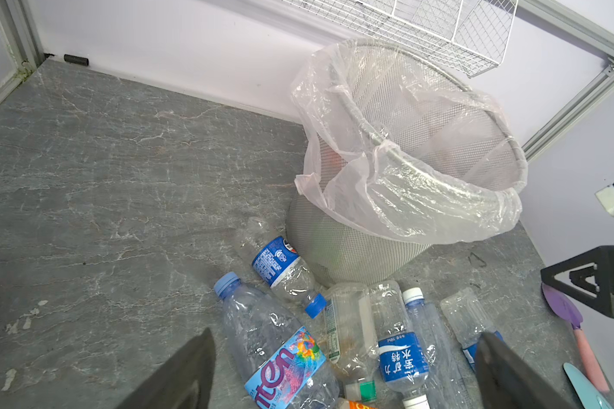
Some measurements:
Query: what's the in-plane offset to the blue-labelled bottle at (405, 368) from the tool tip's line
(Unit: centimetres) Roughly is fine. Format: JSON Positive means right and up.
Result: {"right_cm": 9, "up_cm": -28}
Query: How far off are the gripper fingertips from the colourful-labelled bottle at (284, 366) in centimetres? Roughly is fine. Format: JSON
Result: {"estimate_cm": 28}
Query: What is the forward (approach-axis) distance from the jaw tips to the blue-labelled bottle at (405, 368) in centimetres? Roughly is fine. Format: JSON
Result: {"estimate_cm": 18}
